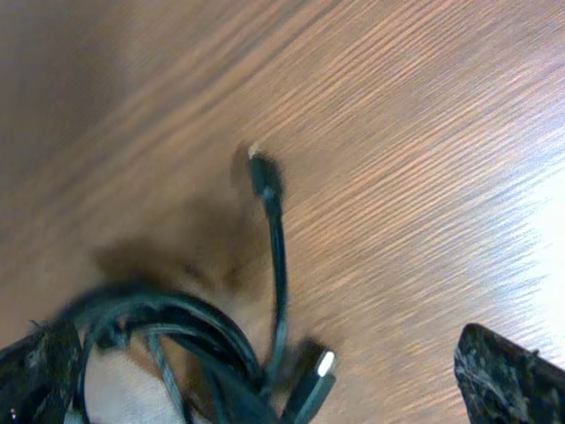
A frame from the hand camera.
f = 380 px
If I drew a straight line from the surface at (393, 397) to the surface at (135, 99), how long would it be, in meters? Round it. approximately 0.20 meters
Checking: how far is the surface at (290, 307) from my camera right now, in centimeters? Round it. approximately 19 centimeters
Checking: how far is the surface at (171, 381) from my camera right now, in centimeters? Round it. approximately 21 centimeters
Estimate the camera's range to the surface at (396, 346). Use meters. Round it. approximately 0.18 meters
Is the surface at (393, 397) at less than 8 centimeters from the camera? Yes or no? no
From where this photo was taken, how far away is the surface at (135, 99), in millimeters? approximately 191 millimeters
